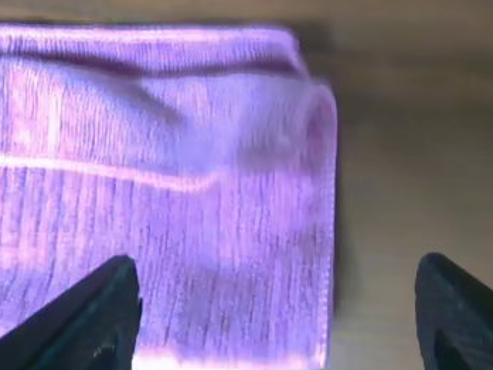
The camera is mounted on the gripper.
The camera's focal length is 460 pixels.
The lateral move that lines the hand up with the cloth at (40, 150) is 9.3 cm left.
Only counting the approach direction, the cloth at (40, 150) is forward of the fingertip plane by 9.1 cm.
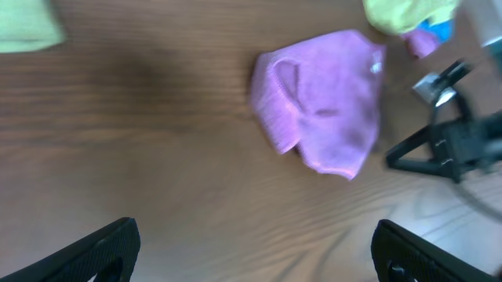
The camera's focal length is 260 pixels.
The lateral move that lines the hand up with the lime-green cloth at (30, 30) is 20.5 cm left.
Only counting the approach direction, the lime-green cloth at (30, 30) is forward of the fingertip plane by 18.3 cm.
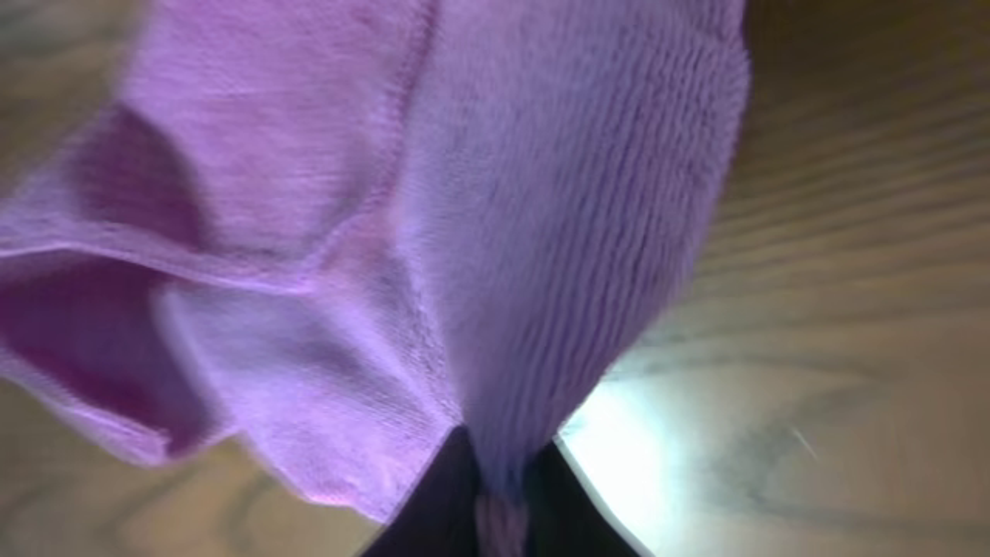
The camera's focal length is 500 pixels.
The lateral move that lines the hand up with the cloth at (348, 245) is 4.2 cm left.
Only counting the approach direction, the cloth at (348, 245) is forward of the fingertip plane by 6.7 cm.
